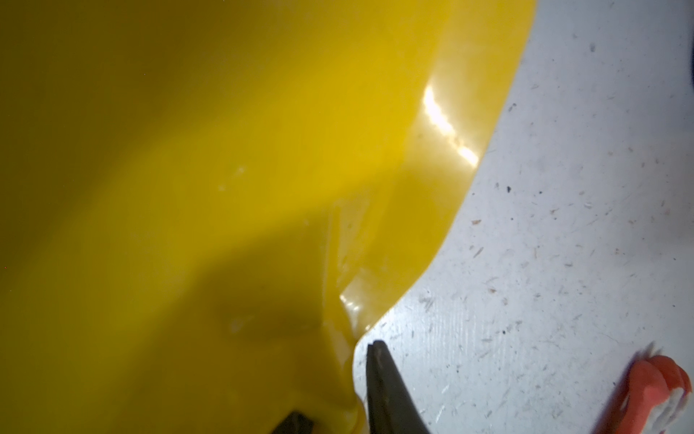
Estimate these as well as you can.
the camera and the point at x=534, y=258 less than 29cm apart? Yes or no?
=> yes
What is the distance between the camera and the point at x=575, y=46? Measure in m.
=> 0.130m
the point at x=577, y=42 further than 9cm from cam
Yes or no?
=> yes
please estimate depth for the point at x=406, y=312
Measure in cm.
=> 11.3cm
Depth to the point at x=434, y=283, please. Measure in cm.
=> 11.7cm
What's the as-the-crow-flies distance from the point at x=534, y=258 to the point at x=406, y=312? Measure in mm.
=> 91mm
